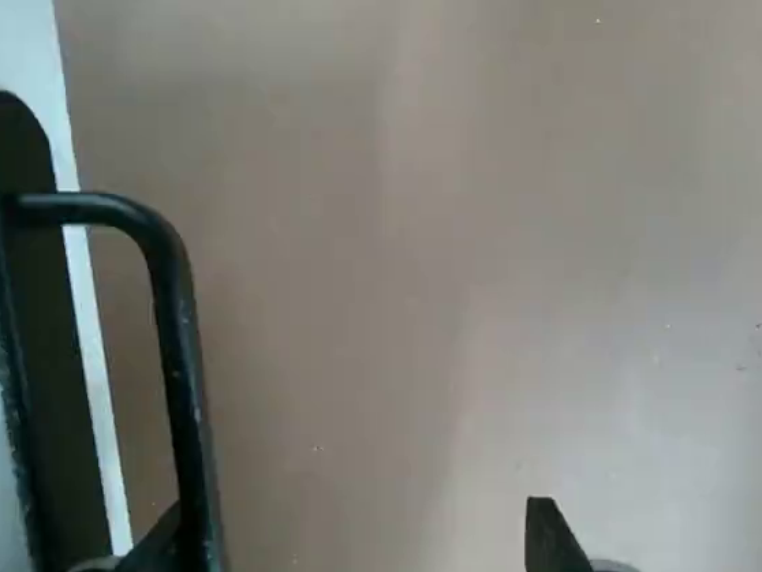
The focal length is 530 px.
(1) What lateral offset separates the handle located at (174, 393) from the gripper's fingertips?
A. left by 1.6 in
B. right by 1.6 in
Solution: A. left by 1.6 in
